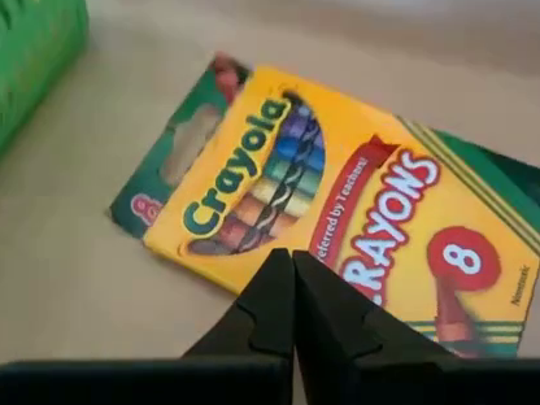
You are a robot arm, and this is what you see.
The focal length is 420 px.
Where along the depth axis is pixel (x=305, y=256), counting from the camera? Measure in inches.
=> 4.0 inches
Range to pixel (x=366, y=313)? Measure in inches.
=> 2.8 inches
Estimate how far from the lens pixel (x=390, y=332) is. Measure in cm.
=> 6.6 centimetres
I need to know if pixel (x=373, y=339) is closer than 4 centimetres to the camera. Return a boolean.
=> false
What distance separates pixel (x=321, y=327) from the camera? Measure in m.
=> 0.075 metres
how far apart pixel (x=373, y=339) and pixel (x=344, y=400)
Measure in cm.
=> 1.1 centimetres
